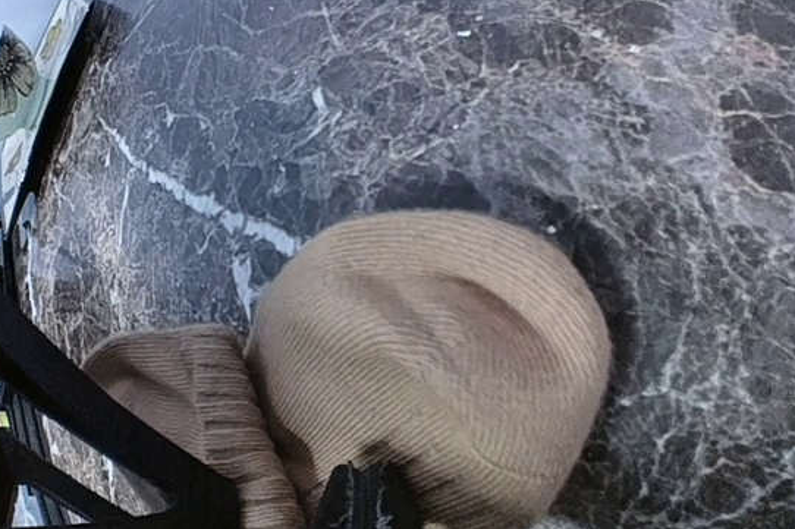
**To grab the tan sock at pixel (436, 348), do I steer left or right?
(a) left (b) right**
(b)

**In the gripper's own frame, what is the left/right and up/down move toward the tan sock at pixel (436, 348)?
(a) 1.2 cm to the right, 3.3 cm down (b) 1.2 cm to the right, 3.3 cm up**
(b)

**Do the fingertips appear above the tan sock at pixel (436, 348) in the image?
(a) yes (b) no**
(b)

